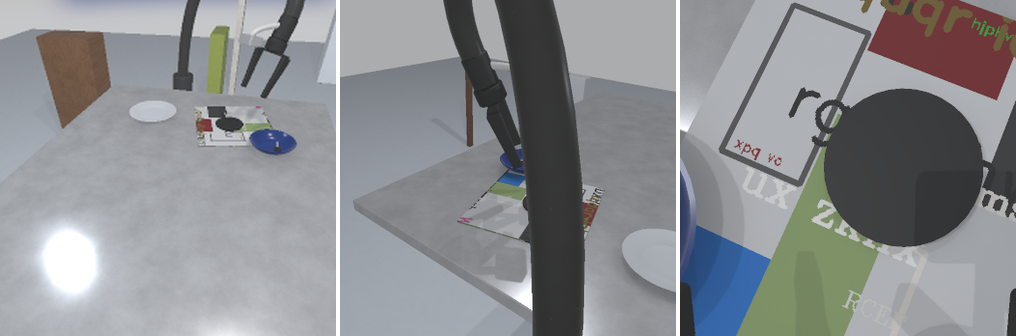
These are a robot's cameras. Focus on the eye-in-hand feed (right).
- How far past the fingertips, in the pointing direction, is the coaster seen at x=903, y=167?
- 11.7 centimetres
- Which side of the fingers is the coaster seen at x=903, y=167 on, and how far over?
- right: 2.0 centimetres
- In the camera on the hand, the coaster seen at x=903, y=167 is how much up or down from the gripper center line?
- up: 1.0 centimetres
